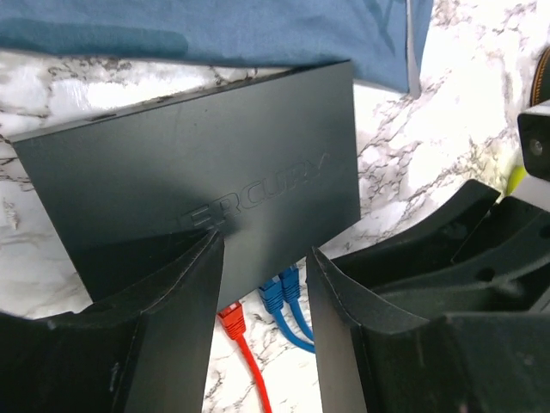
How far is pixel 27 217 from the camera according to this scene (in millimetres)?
126

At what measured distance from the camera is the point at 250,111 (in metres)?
0.15

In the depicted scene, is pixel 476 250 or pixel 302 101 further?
pixel 476 250

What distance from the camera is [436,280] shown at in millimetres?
161

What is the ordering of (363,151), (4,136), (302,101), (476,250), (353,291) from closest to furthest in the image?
(353,291)
(4,136)
(302,101)
(476,250)
(363,151)

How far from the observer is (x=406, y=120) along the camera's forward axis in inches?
10.86

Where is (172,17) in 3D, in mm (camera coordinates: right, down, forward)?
(-40, -74, 129)

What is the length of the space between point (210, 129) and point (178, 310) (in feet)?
0.26

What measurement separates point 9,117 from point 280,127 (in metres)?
0.10

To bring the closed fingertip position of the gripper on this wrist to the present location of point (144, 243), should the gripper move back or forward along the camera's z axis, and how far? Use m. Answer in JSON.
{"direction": "back", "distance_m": 0.018}

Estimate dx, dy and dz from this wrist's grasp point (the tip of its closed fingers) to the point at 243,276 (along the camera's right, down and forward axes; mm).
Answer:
(-10, 14, 20)

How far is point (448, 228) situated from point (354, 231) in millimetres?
81

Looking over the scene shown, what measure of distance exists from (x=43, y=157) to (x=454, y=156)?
14.17 inches

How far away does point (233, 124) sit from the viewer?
0.474 feet

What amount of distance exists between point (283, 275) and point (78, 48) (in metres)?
0.15

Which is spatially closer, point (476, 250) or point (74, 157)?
point (74, 157)

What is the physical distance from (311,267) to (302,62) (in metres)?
0.10

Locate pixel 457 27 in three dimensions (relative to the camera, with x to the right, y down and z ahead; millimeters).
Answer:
(159, -162, 294)

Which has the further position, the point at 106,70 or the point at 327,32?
the point at 327,32

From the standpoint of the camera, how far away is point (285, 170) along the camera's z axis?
0.555 ft

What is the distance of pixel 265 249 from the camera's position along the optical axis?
17.4 cm

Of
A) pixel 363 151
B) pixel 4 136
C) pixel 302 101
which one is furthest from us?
pixel 363 151

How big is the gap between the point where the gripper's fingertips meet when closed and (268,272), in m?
0.03

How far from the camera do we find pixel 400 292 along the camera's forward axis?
16.1 cm

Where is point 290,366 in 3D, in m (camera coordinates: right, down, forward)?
(0.010, 0.119, 0.255)

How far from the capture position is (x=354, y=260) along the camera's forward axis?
0.20 metres

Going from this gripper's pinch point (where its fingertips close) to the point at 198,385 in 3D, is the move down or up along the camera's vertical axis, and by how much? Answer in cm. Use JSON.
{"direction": "down", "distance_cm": 3.4}
